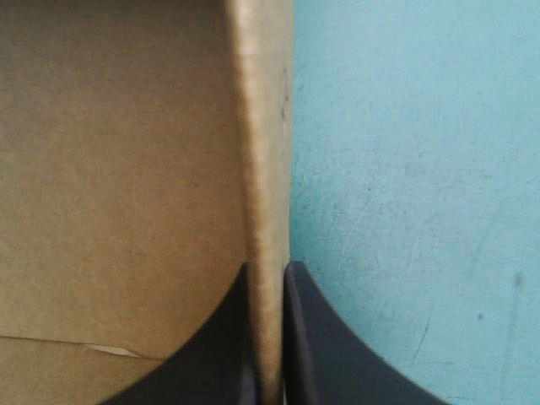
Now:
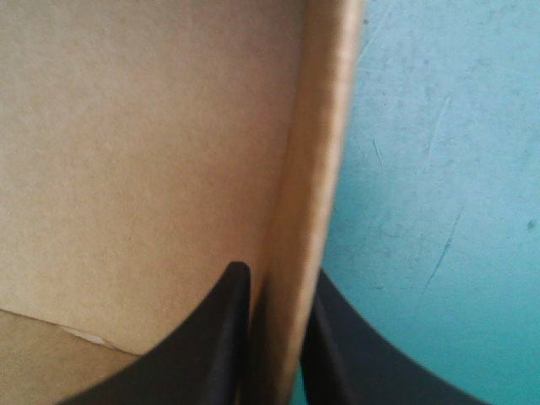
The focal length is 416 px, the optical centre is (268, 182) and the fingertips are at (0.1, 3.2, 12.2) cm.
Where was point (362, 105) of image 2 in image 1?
[368, 234]
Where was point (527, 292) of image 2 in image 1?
[485, 366]
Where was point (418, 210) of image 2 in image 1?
[406, 302]
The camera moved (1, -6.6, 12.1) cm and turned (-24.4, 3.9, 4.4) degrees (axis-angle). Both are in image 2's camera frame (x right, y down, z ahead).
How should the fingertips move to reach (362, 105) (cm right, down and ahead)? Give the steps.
Same point in image 1: (368, 234)
Lens distortion: small
Corrected for the turn = (368, 234) rotated by (24.4, -3.9, -4.4) degrees = (338, 46)
Parallax in y = 46 − 105 = -59 px
Pixels from centre = 46 − 182 = -136 px
Depth = (focal length × move down − pixels from centre × move ahead) ÷ parallax = (416 × (-6.6) − (-136) × 12.1) ÷ (-59) = (-2745.6 − (-1645.6)) ÷ (-59) = -1100 ÷ (-59) = 18.6 cm
Right of the camera = (x − centre x) × depth ÷ focal length = (362 − 268) × 18.6 ÷ 416 = 4.2 cm
Down from the camera = (y − centre y) × depth ÷ focal length = (105 − 182) × 18.6 ÷ 416 = -3.4 cm
Offset = (right, down, depth) − fingertips = (4.2, -3.4, 18.6) − (0.1, 3.2, 12.2) = (4.1, -6.6, 6.4) cm
Would closing now pinch that exact spot? no
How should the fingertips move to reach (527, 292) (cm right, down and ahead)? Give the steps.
Same point in image 1: (485, 366)
Lens distortion: small
Corrected for the turn = (485, 366) rotated by (24.4, -3.9, -4.4) degrees = (440, 162)
Parallax in y = 162 − 292 = -130 px
Pixels from centre = 162 − 182 = -20 px
Depth = (focal length × move down − pixels from centre × move ahead) ÷ parallax = (416 × (-6.6) − (-20) × 12.1) ÷ (-130) = (-2745.6 − (-242)) ÷ (-130) = -2503.6 ÷ (-130) = 19.3 cm
Right of the camera ≈ 11.9 cm
Down from the camera ≈ 5.0 cm
Offset = (right, down, depth) − fingertips = (11.9, 5.0, 19.3) − (0.1, 3.2, 12.2) = (11.8, 1.8, 7.1) cm
Would closing now pinch that exact spot? no
